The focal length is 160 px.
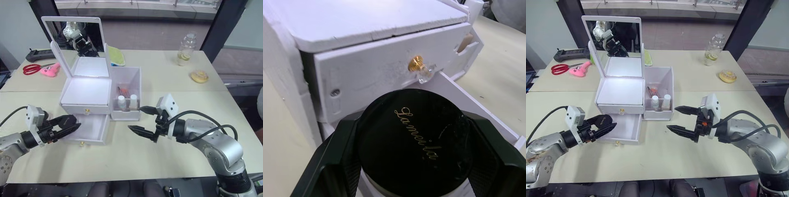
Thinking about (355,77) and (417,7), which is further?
(417,7)

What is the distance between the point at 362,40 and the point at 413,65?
49mm

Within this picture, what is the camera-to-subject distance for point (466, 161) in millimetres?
63

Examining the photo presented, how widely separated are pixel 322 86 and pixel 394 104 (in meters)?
0.034

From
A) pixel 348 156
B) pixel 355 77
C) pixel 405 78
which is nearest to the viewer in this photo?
pixel 348 156

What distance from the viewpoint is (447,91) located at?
0.182 meters

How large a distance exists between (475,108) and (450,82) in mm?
37

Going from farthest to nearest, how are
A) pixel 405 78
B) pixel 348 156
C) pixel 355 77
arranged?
pixel 405 78 → pixel 355 77 → pixel 348 156

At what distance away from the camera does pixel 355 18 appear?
9.6 centimetres

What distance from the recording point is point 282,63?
0.079 meters

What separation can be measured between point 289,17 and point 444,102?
88mm

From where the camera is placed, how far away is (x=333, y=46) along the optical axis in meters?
0.072

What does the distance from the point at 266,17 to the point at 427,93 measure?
0.085m

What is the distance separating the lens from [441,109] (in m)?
0.075

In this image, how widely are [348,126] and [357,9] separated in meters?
0.079

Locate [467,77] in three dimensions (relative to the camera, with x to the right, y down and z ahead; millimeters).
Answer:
(135, -39, 297)

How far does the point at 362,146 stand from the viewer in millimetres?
67

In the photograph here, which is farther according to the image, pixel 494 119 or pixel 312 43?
pixel 494 119

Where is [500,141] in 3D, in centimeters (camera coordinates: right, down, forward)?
(4.2, 1.7, 6.3)

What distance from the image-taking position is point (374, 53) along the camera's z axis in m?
0.086

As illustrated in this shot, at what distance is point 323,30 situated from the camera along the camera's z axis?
78 millimetres

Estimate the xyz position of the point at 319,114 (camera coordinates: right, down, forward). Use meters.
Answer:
(-0.042, 0.009, 0.090)

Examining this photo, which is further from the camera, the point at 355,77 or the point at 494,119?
the point at 494,119
